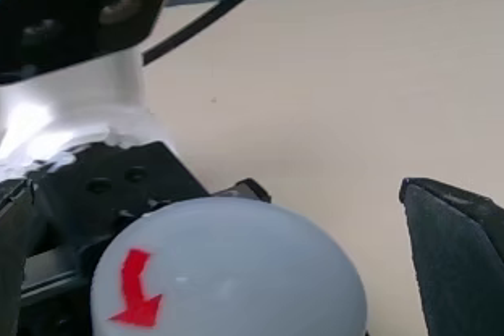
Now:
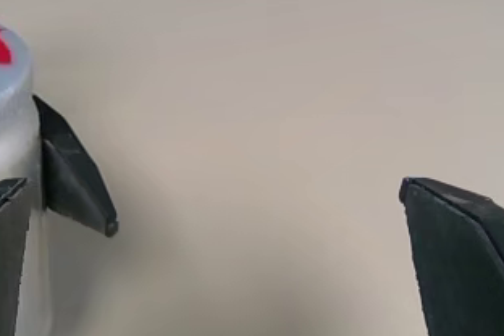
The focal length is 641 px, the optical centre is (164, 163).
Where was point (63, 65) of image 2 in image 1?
[279, 170]
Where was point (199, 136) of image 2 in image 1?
hidden
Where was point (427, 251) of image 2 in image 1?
on the gripper
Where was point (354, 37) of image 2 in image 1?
out of view
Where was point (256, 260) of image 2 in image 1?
out of view
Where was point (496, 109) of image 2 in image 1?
out of view
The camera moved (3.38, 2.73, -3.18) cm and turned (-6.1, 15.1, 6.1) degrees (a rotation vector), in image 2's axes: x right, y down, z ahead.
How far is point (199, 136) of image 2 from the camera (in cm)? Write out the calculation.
Match in image 1: hidden, so can't triangulate
Estimated depth ≈ 39.4 cm
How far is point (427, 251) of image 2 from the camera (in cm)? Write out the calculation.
Match in image 1: it moves with the camera, so can't triangulate
Estimated depth ≈ 11.1 cm
